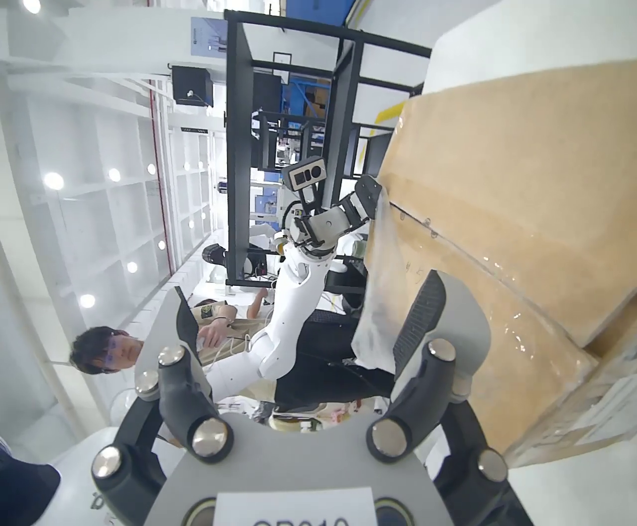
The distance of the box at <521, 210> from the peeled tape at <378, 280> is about 21.3 centimetres.
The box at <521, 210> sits 13.6 centimetres from the camera.
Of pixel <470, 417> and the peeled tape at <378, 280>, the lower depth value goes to pixel <470, 417>.
